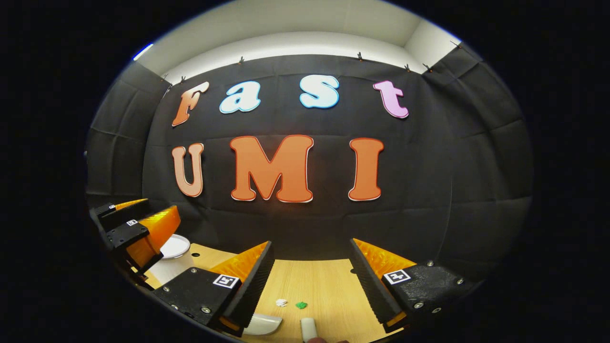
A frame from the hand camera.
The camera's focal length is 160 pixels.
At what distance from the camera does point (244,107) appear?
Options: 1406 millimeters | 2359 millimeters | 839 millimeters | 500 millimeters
500 millimeters
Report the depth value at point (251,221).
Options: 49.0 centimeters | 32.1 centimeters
49.0 centimeters
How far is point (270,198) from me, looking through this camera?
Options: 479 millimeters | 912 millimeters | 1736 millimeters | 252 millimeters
479 millimeters
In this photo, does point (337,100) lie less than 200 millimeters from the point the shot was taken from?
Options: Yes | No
No
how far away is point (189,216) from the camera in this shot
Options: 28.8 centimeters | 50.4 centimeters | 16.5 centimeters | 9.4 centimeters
50.4 centimeters
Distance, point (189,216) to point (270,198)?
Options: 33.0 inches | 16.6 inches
16.6 inches
